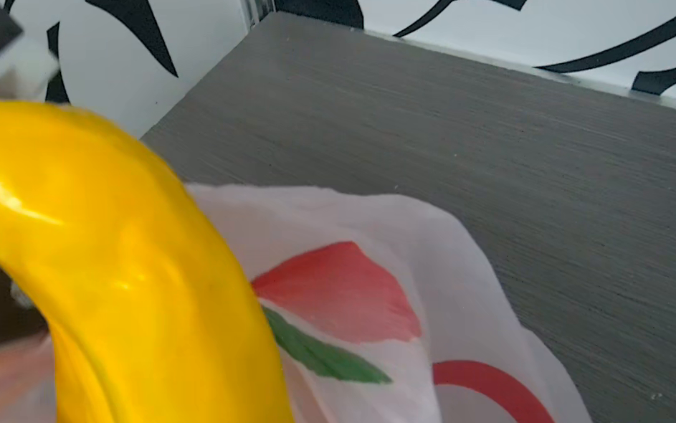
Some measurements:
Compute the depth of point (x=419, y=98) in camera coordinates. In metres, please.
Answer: Depth: 0.486 m.
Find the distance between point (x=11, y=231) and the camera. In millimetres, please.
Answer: It's about 63 mm away.
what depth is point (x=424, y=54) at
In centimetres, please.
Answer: Roughly 52.2 cm.
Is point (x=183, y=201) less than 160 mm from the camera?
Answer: yes
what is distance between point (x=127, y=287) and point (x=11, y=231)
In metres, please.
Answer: It's about 0.020 m.
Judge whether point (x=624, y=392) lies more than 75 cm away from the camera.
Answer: no
